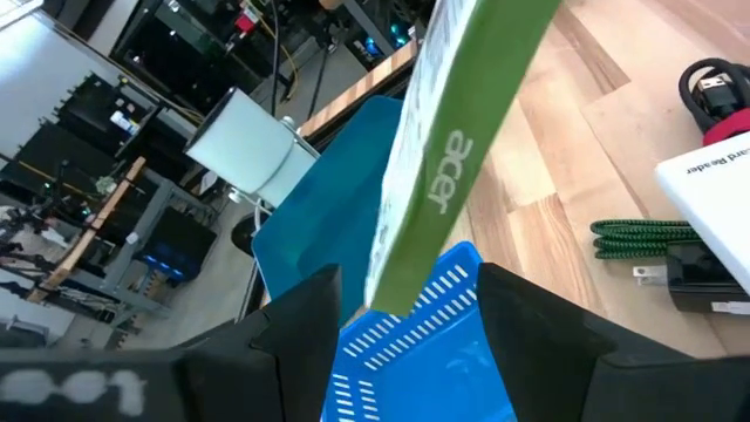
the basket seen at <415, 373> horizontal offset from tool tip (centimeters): 1.9 right
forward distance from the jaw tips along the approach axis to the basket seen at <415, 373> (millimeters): 143
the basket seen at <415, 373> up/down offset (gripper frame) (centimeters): 16.5 down
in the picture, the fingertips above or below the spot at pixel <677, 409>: above
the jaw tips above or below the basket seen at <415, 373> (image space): above
